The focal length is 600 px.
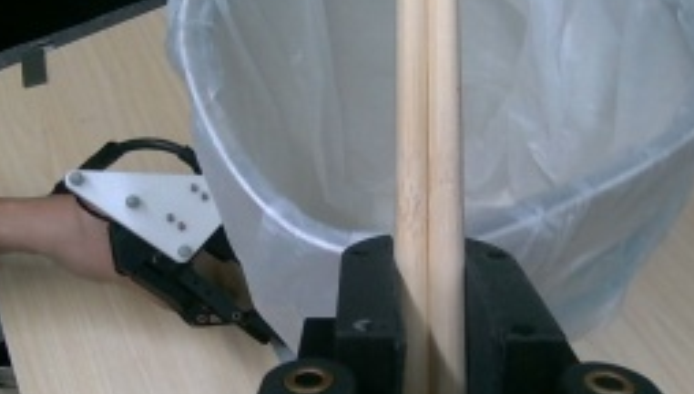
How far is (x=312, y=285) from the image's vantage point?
199mm

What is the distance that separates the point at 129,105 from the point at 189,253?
282 millimetres

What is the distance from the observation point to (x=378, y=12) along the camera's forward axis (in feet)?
1.113

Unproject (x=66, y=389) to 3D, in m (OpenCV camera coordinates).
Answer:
(-0.196, 0.135, 0.410)

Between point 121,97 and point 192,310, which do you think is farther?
point 121,97

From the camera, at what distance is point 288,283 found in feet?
0.678

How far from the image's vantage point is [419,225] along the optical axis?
0.320ft

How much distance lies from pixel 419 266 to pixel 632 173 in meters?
0.132

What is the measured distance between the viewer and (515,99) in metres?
0.364

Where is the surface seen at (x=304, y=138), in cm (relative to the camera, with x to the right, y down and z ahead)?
(-2.5, -3.5, 35.9)

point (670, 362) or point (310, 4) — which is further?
point (670, 362)

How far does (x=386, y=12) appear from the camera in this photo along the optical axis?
0.343 metres

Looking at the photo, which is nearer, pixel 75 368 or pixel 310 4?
pixel 310 4

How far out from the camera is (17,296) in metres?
0.450

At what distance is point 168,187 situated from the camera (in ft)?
1.030

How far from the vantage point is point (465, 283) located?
9.4 centimetres

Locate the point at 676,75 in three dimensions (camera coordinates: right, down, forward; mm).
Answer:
(137, -51, 247)

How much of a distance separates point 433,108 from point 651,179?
0.132 m

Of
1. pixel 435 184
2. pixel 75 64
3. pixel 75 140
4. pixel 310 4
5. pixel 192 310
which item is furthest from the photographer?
pixel 75 64

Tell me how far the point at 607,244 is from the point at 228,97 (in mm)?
170

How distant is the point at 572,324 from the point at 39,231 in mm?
320

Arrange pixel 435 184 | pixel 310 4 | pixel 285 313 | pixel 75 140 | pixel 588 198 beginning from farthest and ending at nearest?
pixel 75 140
pixel 310 4
pixel 285 313
pixel 588 198
pixel 435 184

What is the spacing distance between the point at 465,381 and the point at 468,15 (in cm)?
30.9
